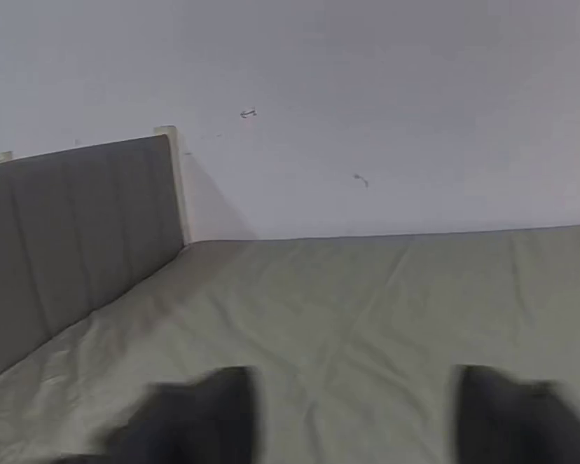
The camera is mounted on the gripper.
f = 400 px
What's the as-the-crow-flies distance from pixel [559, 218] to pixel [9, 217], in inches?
roughly 54.3 in

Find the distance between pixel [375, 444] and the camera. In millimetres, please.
That's 404 mm.

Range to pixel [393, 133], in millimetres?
Close to 1074 mm.

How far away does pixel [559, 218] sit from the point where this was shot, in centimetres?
The camera is 100.6 cm from pixel [559, 218].

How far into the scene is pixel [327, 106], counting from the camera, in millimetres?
About 1100 mm from the camera.

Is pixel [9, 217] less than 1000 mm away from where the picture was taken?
yep

